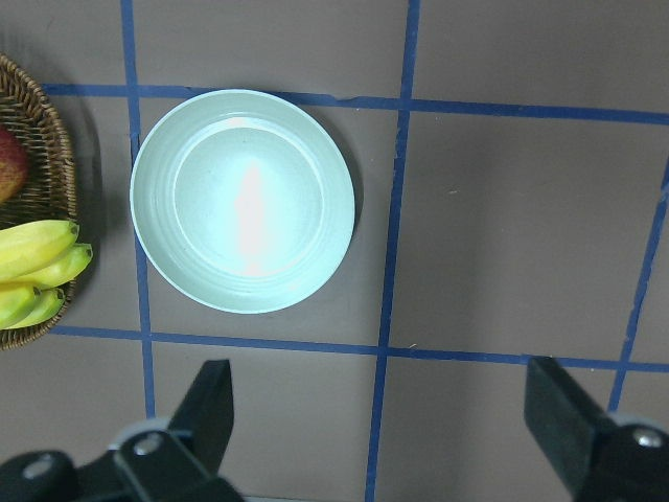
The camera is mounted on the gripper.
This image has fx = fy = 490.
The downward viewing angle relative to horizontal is 73°.
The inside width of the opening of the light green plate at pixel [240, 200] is 7.4 inches.
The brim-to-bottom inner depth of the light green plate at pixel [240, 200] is 0.8 inches.
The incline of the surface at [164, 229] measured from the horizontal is 30°.
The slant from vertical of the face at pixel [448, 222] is 90°.
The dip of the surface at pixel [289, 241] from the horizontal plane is 2°.
